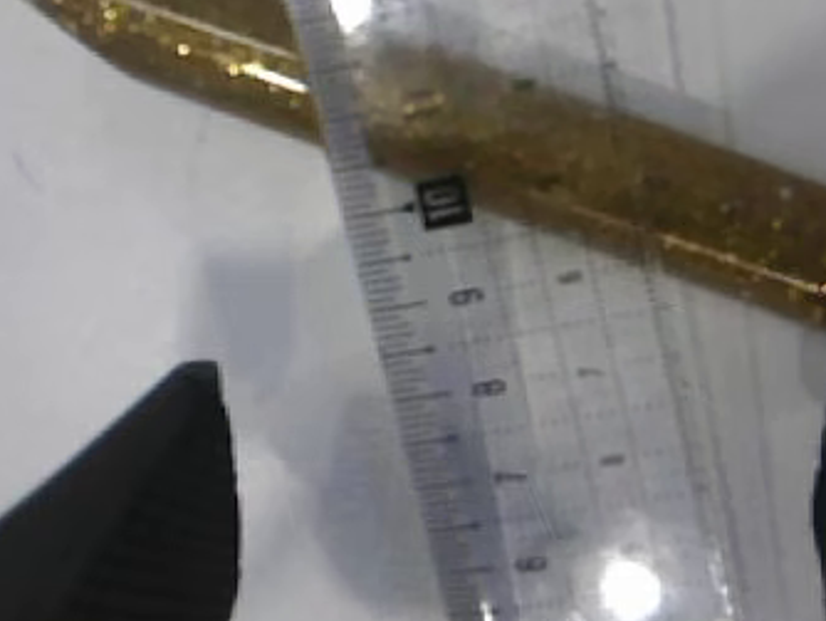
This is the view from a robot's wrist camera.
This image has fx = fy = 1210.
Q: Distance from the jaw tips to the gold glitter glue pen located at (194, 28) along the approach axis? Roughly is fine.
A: approximately 15 mm
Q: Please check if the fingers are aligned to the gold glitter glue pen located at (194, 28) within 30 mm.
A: no
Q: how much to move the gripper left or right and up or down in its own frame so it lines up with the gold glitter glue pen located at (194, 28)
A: left 32 mm, up 33 mm
